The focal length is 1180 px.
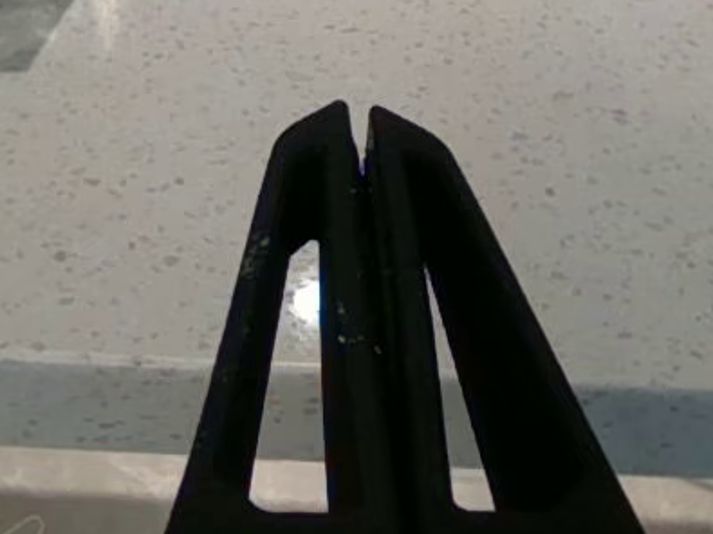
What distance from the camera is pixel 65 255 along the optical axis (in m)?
0.329

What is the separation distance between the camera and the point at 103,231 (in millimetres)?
336

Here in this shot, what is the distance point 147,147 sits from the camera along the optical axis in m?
0.365

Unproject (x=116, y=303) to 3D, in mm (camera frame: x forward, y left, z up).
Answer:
(317, 66, -10)

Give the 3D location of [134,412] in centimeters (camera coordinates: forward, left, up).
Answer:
(31.0, 6.0, -3.8)

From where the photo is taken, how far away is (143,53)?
398mm

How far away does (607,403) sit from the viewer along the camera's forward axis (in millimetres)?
312

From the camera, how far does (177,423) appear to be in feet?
1.026

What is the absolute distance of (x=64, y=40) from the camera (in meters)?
0.399

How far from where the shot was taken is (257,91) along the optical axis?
388 millimetres

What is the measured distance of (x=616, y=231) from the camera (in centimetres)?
35.4

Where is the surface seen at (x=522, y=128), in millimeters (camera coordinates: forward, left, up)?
(385, -52, 45)
